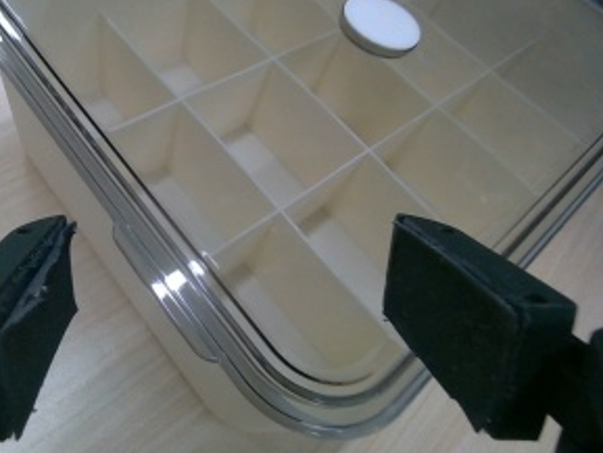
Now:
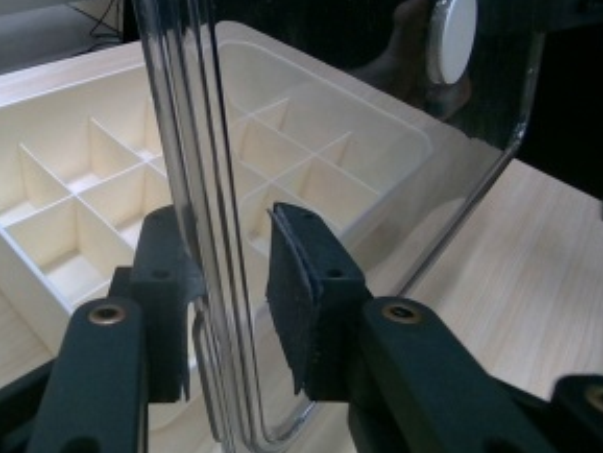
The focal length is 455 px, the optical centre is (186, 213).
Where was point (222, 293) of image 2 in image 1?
moved
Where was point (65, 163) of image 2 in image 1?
[156, 44]
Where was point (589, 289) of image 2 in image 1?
out of view
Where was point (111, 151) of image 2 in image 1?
[220, 34]
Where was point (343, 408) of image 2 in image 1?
hidden
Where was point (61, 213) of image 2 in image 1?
[160, 123]
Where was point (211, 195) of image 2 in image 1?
moved
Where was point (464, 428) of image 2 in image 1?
on the gripper
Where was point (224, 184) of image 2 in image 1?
moved
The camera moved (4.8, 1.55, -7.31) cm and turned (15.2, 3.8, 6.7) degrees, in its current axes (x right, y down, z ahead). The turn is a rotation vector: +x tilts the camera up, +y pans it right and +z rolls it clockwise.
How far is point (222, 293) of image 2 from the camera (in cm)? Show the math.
In image 1: it moved, so can't triangulate
Depth ≈ 8.7 cm
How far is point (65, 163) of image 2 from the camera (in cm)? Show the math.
In image 1: (156, 44)
Lens distortion: small
Corrected for the turn = (156, 44) rotated by (-15.2, -3.8, -6.7) degrees = (116, 177)
Disparity in x = 116 − 65 = 51 px
Pixels from centre = 116 − 186 = -70 px
Depth = (focal length × move right − pixels from centre × move ahead) ÷ disparity = (455 × 4.8 − (-70) × (-7.31)) ÷ 51 = (2184 − 511.7) ÷ 51 = 1672.3 ÷ 51 = 32.8 cm
